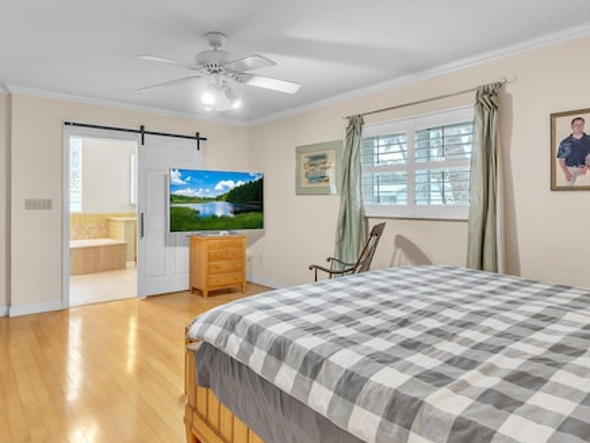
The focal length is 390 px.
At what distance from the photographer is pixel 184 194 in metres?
4.89

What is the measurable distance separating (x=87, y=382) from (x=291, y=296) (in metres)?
1.71

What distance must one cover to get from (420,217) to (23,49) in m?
3.80

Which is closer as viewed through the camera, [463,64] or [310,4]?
[310,4]

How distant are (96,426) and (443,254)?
10.1 ft

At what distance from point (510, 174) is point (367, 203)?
144 cm

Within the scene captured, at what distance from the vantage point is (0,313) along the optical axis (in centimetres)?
402

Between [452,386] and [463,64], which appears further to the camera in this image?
[463,64]

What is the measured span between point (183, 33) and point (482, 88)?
247cm

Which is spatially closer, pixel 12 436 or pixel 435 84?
pixel 12 436

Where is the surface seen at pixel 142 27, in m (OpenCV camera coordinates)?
(-1.08, -1.37, 2.62)

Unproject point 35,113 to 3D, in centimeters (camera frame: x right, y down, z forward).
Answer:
(-291, -121, 409)

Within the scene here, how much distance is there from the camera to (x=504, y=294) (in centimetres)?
221

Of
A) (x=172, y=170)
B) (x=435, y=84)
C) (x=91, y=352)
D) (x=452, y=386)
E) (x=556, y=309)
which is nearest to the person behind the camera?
(x=452, y=386)

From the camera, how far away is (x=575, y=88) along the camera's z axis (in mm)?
2996

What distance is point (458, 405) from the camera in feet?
3.47

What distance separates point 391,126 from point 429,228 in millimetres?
1119

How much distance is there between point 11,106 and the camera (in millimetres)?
3934

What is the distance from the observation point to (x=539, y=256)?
10.6 ft

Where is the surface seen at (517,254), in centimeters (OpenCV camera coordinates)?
(177, 25, 333)

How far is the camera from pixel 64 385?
2.59 meters

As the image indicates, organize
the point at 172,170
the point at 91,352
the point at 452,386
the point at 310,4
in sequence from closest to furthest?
the point at 452,386
the point at 310,4
the point at 91,352
the point at 172,170

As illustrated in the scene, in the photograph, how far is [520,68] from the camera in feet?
10.6
